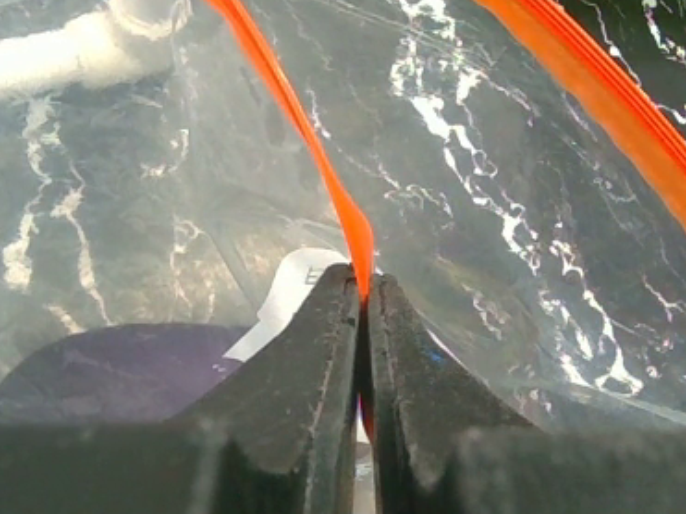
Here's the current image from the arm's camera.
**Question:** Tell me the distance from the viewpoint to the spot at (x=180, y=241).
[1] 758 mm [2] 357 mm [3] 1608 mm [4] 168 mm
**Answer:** [2] 357 mm

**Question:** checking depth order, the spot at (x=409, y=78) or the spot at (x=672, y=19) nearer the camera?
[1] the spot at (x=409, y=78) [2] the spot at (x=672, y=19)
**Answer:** [1] the spot at (x=409, y=78)

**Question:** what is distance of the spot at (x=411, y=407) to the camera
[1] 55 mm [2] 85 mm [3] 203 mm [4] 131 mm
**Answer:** [2] 85 mm

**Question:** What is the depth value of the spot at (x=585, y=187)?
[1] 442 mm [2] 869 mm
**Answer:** [1] 442 mm

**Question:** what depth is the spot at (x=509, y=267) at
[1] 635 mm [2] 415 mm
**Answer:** [2] 415 mm

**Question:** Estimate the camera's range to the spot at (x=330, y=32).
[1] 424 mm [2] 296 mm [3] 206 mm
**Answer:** [1] 424 mm

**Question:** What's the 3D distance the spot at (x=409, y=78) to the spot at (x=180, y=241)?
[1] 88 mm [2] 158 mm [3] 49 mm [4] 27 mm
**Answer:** [2] 158 mm

